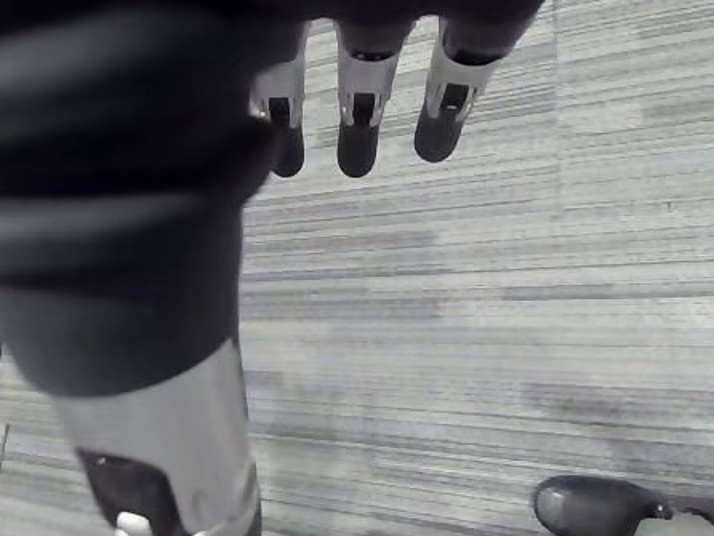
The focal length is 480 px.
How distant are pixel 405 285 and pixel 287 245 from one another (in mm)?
203

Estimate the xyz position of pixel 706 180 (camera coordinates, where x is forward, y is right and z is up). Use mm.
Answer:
(614, 406, 102)

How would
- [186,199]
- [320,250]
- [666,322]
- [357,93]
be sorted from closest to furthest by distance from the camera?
1. [186,199]
2. [357,93]
3. [666,322]
4. [320,250]

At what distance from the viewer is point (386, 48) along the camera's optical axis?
0.13m

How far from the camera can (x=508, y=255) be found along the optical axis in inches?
25.81

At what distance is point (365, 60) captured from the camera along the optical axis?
13.6 centimetres

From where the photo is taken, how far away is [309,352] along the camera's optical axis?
70.0cm

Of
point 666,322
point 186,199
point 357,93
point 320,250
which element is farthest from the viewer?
point 320,250

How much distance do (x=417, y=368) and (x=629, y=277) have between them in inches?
10.77

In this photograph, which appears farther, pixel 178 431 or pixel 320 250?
pixel 320 250

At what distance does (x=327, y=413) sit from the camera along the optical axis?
66.5 centimetres

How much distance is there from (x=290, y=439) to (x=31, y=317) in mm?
673

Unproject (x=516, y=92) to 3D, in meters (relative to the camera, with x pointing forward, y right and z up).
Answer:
(0.714, 0.220, 0.247)

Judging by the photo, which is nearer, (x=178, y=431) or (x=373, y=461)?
(x=178, y=431)

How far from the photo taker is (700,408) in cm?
55.2

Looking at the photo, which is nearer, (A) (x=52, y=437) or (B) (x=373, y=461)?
(B) (x=373, y=461)

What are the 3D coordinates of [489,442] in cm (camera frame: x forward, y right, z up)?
(59.9, 15.7, -21.1)

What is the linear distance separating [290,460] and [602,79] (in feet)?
2.17

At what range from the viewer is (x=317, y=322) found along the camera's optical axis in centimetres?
70.9

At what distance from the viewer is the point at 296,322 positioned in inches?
28.31

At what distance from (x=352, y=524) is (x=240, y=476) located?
2.045ft

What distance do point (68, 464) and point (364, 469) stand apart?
0.53 metres

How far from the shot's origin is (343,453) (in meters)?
0.64
